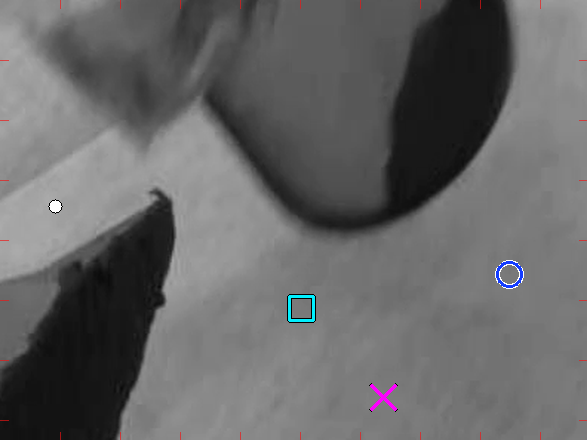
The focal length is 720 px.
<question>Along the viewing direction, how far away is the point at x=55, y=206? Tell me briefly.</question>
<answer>Approximately 75.4 cm.</answer>
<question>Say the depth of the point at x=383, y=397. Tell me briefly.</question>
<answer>Depth: 44.8 cm.</answer>
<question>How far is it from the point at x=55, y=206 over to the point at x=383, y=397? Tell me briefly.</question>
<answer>roughly 42.9 cm</answer>
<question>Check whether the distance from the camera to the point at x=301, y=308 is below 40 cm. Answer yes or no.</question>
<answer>no</answer>
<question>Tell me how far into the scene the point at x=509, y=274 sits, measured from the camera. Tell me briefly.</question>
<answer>Looks like 46.9 cm.</answer>
